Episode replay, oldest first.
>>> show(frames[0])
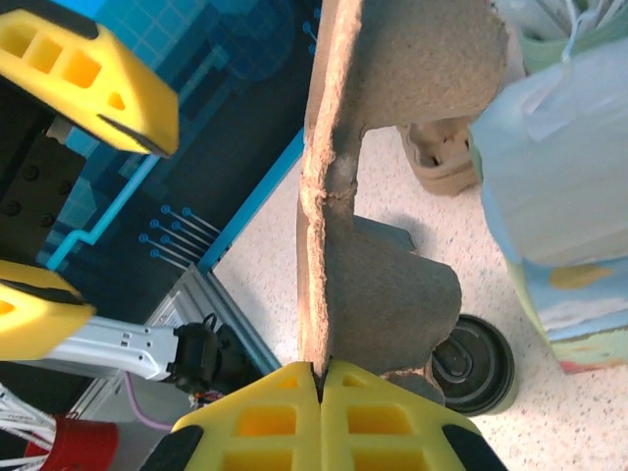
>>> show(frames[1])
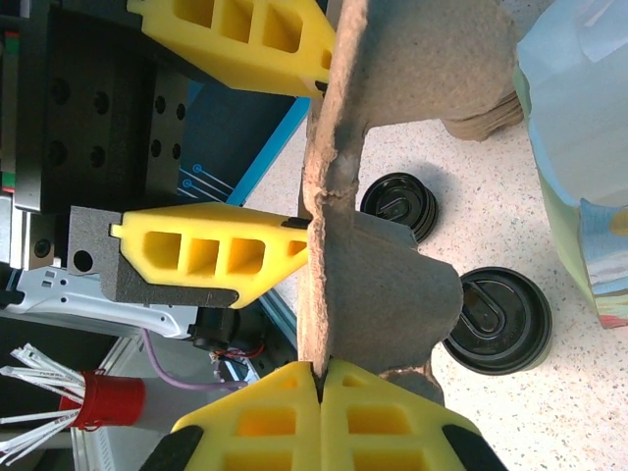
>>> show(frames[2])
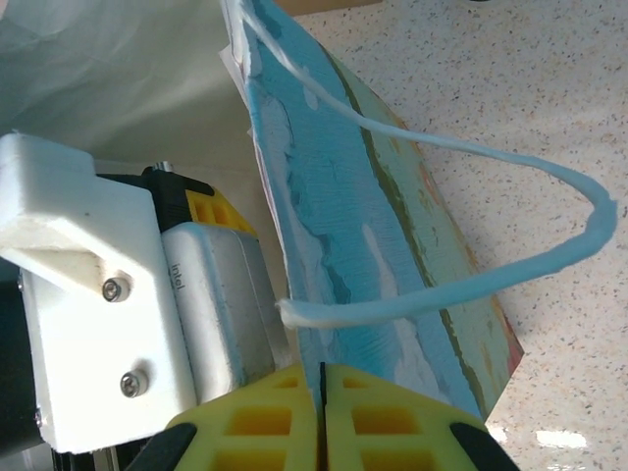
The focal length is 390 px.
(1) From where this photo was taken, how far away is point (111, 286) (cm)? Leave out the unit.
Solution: 8.4
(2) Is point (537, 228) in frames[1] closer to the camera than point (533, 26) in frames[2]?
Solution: nope
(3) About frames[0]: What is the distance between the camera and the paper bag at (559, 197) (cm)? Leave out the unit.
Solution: 21.1
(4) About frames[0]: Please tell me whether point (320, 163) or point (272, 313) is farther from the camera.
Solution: point (272, 313)
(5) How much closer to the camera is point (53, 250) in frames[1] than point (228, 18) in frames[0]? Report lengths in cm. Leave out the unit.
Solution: 56.4
